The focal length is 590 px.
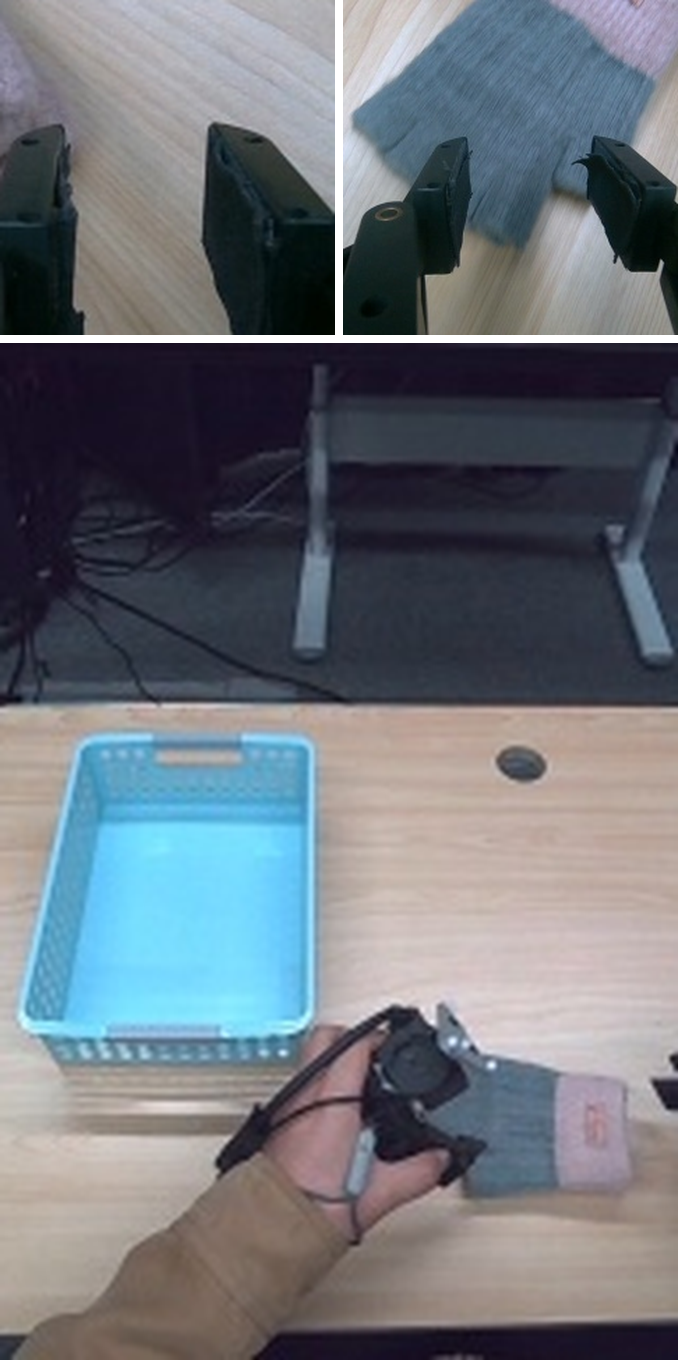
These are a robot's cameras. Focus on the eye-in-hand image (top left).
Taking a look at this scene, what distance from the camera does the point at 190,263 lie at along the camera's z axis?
15.5cm

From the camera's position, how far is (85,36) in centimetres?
16.9

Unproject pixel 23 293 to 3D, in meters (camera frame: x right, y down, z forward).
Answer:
(-0.019, 0.016, 0.075)

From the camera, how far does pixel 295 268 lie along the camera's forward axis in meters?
0.077

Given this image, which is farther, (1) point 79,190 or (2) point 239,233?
(1) point 79,190

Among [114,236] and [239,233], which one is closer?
[239,233]

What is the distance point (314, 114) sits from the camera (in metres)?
0.167

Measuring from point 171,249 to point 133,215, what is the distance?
0.013 metres

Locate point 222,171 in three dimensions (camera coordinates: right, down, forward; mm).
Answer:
(8, 1, 95)

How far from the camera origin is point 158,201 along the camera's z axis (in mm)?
158

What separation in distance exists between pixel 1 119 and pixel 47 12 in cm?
5.2

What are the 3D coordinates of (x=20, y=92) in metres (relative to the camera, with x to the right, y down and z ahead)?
(-0.034, -0.017, 0.133)

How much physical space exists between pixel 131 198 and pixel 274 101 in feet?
0.158

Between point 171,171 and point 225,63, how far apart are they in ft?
0.116

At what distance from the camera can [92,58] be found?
167 millimetres

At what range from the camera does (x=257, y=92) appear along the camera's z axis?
0.549 ft

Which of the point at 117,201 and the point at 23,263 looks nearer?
the point at 23,263

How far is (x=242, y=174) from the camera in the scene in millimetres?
89

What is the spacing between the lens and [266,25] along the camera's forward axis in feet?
0.565

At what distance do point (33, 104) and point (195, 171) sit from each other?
50 mm

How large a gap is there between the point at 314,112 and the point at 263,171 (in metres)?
0.084
